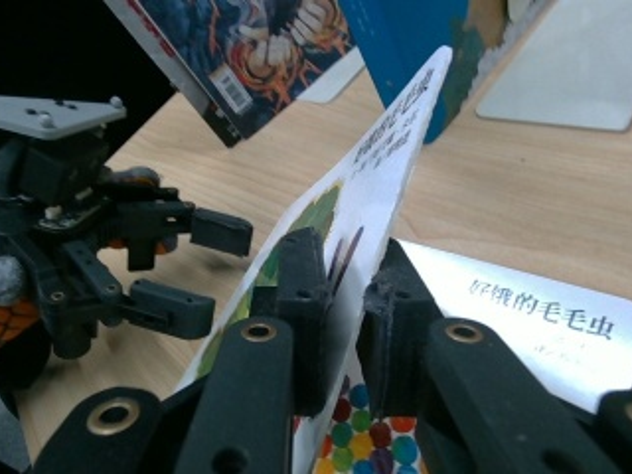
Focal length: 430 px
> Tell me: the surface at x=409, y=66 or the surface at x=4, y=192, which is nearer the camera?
the surface at x=4, y=192
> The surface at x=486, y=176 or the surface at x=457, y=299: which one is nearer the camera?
the surface at x=457, y=299
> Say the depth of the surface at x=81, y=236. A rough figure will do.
231 millimeters
